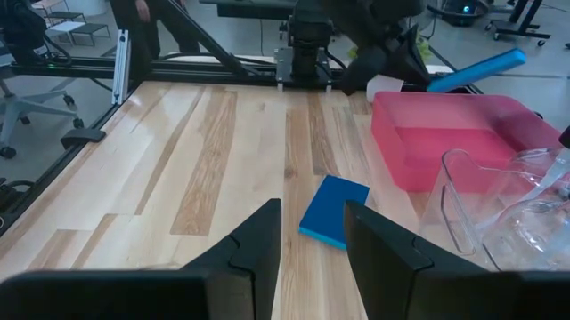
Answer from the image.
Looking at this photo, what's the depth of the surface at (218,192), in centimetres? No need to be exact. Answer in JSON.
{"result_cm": 40}

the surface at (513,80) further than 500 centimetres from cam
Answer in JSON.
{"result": false}

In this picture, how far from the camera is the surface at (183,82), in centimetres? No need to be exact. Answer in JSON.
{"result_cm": 65}

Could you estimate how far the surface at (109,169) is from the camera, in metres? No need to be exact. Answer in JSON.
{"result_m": 0.42}

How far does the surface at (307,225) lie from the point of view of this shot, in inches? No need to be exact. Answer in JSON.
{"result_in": 14}

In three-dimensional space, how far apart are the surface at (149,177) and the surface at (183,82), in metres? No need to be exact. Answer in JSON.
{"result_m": 0.31}

